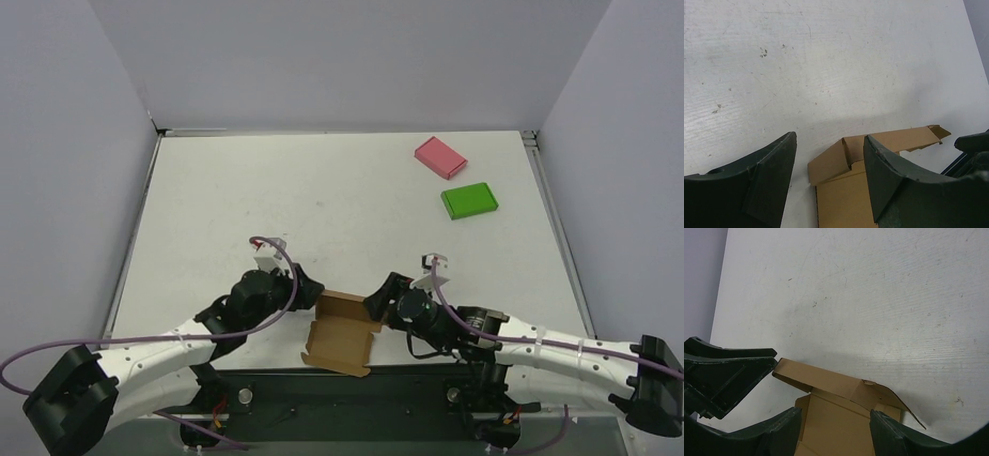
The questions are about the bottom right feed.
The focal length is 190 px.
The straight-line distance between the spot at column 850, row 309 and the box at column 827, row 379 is 13.9 centimeters.
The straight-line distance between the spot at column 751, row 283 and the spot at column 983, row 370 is 53.9 centimeters.
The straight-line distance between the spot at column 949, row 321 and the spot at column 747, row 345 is 43.3 centimeters.
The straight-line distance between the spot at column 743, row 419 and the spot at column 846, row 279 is 37.4 centimeters.
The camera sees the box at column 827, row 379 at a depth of 19.1 centimeters.
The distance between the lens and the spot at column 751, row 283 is 51.5 centimeters.
